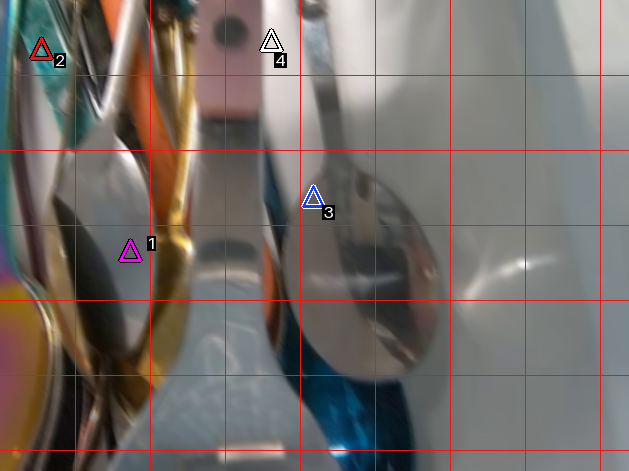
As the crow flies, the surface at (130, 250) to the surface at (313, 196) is 0.04 metres.
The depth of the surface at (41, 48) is 0.13 metres.
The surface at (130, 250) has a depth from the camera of 0.10 metres.
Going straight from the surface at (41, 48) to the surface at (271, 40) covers 0.07 metres.
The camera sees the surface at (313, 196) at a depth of 0.12 metres.
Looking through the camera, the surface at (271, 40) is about 0.14 metres away.
